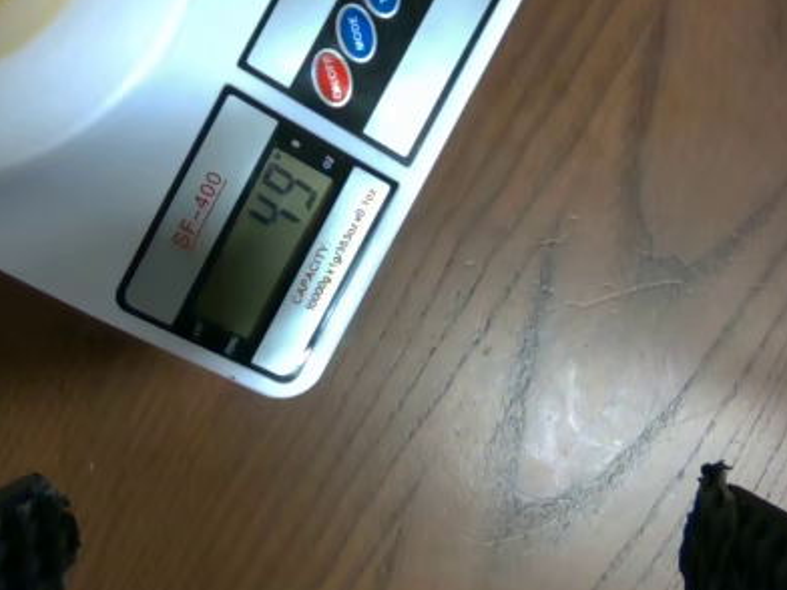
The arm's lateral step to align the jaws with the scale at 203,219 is 1.9 inches left.
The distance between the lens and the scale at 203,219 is 7.1 inches.
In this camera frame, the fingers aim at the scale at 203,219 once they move up.
